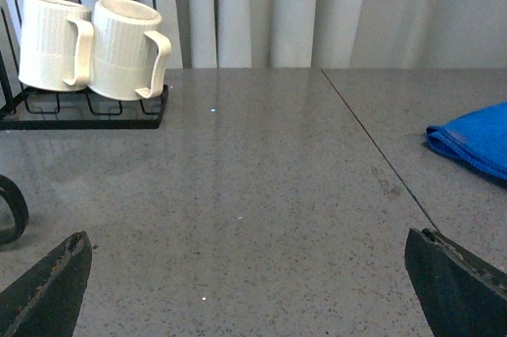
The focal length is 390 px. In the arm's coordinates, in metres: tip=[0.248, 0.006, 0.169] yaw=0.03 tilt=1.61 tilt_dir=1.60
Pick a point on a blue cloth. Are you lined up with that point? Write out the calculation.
Blue cloth: pixel (479, 143)
Spot straight below the gripper: below the image
Offset right in the image ≈ 0.290 m
Offset up in the image ≈ 0.305 m
Image right, in the arm's axes = (cos(yaw), sin(yaw)) = (cos(0.03), sin(0.03)) = (1.000, 0.030)
Image up, in the arm's axes = (-sin(yaw), cos(yaw)) = (-0.030, 1.000)
Move = offset right × image right + offset up × image up = 0.290 × (1.000, 0.030) + 0.305 × (-0.030, 1.000) = (0.281, 0.314) m
Goal = tip + move = (0.248, 0.006) + (0.281, 0.314) = (0.529, 0.320) m
Length of the move = √(0.281² + 0.314²) = 0.421 m
Lined up (within 0.02 m)? 0.421 ≥ 0.02, so no
